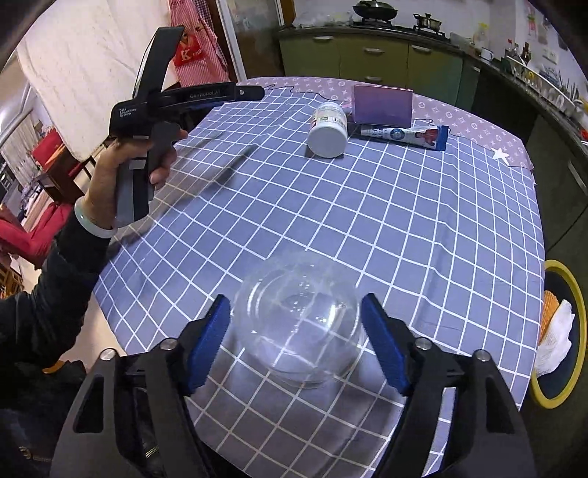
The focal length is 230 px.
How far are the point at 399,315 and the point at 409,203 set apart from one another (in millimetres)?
113

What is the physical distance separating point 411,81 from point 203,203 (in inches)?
63.00

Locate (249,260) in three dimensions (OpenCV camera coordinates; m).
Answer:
(-0.036, 0.016, 0.195)

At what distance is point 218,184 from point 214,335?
0.693 feet

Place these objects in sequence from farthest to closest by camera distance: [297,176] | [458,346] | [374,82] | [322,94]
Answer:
[374,82] → [322,94] → [297,176] → [458,346]

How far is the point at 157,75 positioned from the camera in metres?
0.137

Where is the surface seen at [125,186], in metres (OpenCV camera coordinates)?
(-0.173, -0.059, 0.184)

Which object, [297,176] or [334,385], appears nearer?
[334,385]

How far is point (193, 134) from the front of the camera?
358 millimetres

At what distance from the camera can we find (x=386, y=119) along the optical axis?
237 mm

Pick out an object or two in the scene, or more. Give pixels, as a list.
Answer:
- pale green bangle [92,227]
- dark sleeve [44,294]

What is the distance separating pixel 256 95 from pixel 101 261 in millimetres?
287

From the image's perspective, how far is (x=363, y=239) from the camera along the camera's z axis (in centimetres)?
18.9

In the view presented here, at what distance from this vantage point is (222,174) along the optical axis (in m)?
0.269

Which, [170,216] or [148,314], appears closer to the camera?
[148,314]

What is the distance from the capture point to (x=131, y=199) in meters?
0.195

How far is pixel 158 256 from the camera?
216mm

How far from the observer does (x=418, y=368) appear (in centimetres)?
6.1
